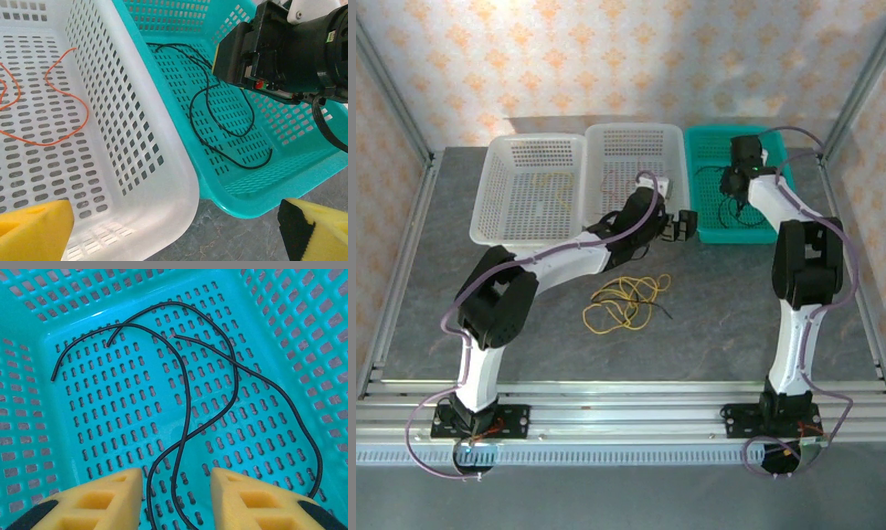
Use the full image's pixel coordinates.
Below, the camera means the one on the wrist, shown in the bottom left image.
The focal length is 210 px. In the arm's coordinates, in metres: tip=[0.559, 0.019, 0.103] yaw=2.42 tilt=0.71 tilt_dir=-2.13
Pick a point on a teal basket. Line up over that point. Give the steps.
Teal basket: pixel (304, 301)
Where the gripper would land: (190, 465)
Offset right in the picture ≈ 0.080 m
Offset up in the picture ≈ 0.104 m
Picture right, in the arm's axes = (cos(yaw), sin(yaw)) = (cos(2.42), sin(2.42)) = (-0.751, 0.661)
Picture up, in the arm's axes = (-sin(yaw), cos(yaw)) = (-0.661, -0.751)
Move = offset right × picture right + offset up × picture up = 0.080 × (-0.751, 0.661) + 0.104 × (-0.661, -0.751) = (-0.129, -0.025) m
New position = tip + move = (0.559, 0.019) + (-0.129, -0.025) = (0.430, -0.006) m
Length of the move = √((-0.129)² + (-0.025)²) = 0.131 m
Lined up before the move (within 0.02 m)? 0.131 ≥ 0.02, so no
